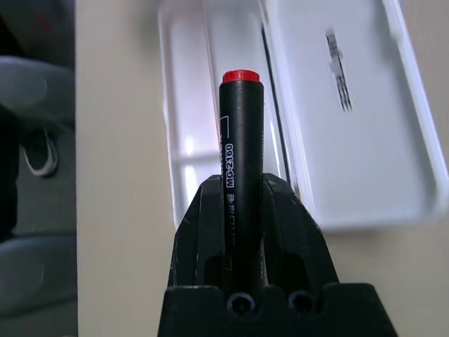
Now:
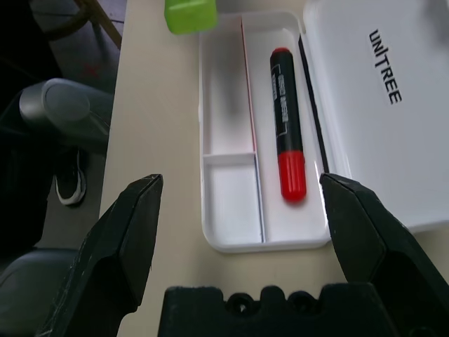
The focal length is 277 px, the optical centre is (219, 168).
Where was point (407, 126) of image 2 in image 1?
[354, 133]
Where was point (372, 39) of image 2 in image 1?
[329, 42]
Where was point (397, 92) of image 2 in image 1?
[348, 101]
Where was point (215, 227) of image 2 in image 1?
hidden
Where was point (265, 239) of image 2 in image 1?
hidden
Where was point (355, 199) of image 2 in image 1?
on the gripper
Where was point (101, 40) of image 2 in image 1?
out of view
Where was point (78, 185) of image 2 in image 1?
[49, 155]
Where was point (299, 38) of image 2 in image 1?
[262, 26]
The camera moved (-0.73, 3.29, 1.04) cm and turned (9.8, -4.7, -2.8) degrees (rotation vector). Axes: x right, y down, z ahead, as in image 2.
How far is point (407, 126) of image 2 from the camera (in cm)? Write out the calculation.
In image 1: (354, 133)
Lens distortion: small
With the camera's turn undone = (354, 133) rotated by (-9.8, 4.7, 2.8) degrees = (383, 188)
Disparity in y = 188 - 126 = 62 px
Pixels from centre = 188 - 168 = 20 px
Depth = (focal length * move down - pixels from centre * move ahead) / disparity = (277 * 3.29 - 20 * 1.04) / 62 = (911.33 - 20.8) / 62 = 890.53 / 62 = 14.4 cm
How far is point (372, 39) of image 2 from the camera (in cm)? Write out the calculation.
In image 1: (329, 42)
Lens distortion: small
With the camera's turn undone = (329, 42) rotated by (-9.8, 4.7, 2.8) degrees = (354, 98)
Disparity in y = 98 - 39 = 59 px
Pixels from centre = 98 - 168 = -70 px
Depth = (focal length * move down - pixels from centre * move ahead) / disparity = (277 * 3.29 - (-70) * 1.04) / 59 = (911.33 - (-72.8)) / 59 = 984.13 / 59 = 16.7 cm
